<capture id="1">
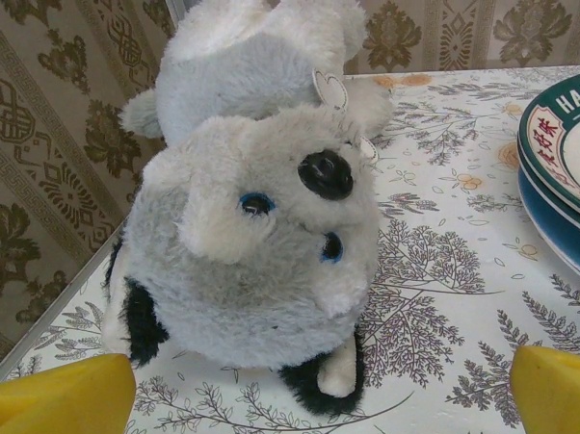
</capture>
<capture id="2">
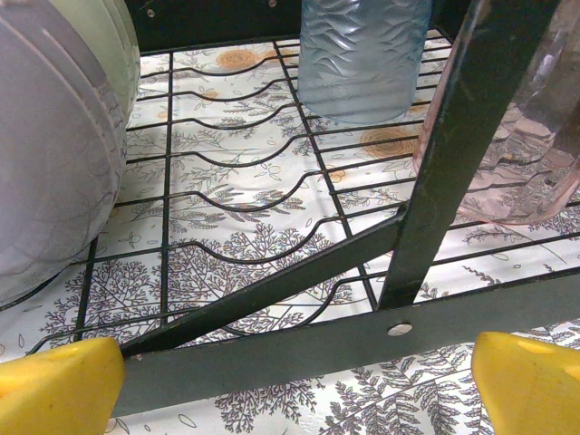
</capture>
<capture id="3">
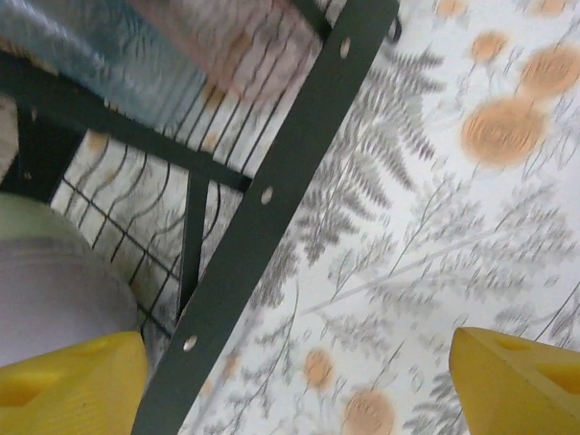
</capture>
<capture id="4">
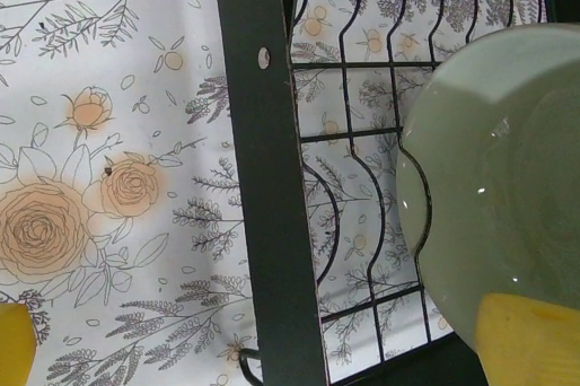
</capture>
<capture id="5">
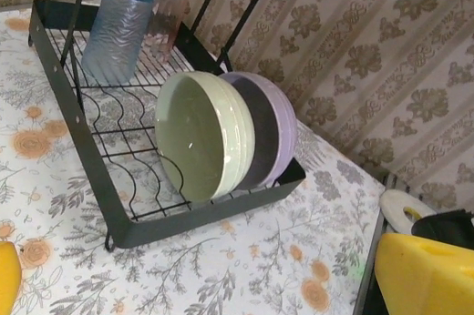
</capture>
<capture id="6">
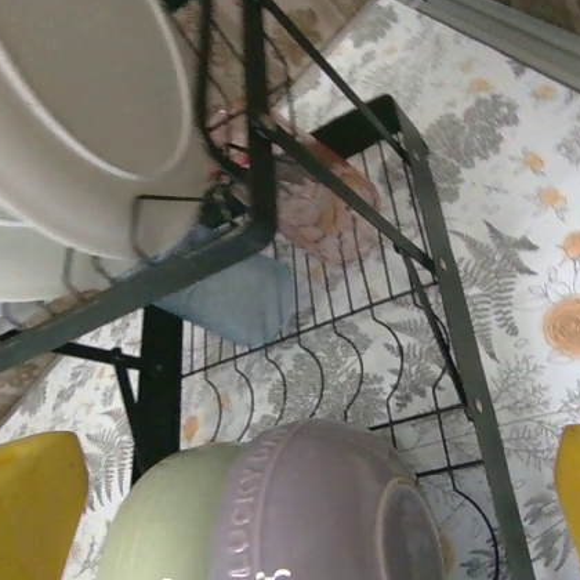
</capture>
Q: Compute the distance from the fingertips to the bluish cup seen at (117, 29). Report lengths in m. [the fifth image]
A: 0.449
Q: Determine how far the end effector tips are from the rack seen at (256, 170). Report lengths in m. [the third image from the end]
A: 0.097
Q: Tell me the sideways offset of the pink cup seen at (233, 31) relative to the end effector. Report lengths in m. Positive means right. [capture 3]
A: -0.040
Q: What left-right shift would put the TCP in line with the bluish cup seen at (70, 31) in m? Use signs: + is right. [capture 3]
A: -0.149
